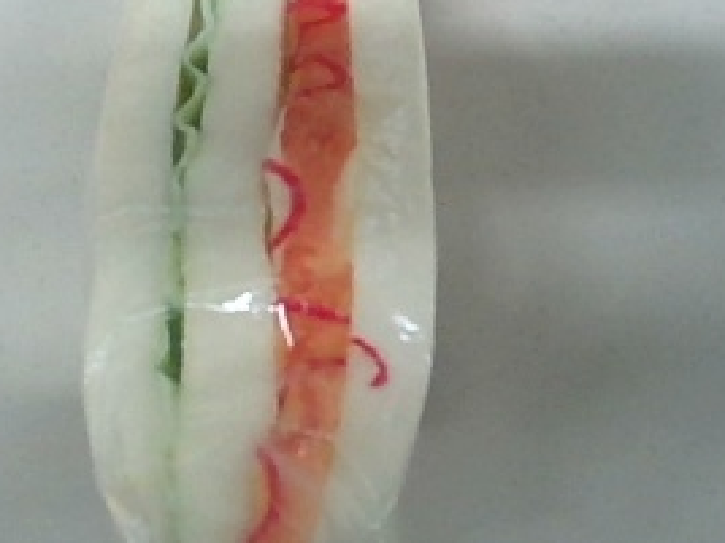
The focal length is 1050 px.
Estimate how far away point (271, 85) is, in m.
0.163
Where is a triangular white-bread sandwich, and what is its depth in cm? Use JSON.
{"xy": [263, 233], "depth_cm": 14.7}
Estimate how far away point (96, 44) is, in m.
0.217
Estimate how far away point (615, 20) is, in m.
0.213
